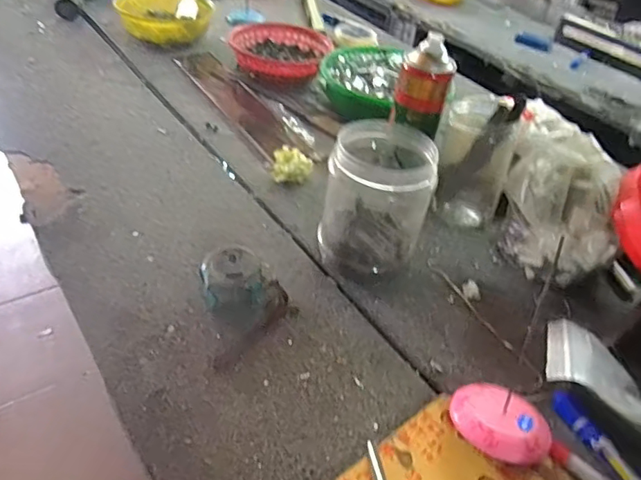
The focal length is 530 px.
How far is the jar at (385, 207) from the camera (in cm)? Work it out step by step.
Opposite edges: (377, 119), (377, 275)
True size ≈ 17.9 cm
Apparent size = 275 - 119 = 156 px
Depth = focal length × true size / apparent size = 530 × 17.9 / 156 = 60.8 cm
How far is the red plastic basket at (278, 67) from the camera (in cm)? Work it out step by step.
Opposite edges: (230, 32), (328, 53)
True size ≈ 19.5 cm
Apparent size = √((328 - 230)² + (53 - 32)²) = 100 px
Depth = focal length × true size / apparent size = 530 × 19.5 / 100 = 103.3 cm
